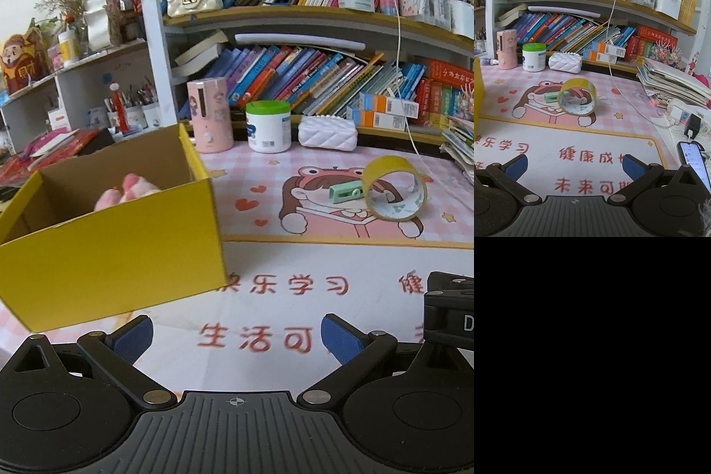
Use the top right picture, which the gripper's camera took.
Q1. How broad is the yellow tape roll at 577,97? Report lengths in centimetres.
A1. About 9.4 centimetres

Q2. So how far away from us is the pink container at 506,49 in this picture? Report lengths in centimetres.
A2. About 47.7 centimetres

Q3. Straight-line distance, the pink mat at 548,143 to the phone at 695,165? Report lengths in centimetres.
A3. About 32.6 centimetres

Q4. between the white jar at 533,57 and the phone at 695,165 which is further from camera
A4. The white jar

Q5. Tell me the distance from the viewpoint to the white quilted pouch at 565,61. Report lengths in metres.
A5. About 0.505 metres

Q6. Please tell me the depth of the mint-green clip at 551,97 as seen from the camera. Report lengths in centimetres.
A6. About 37.0 centimetres

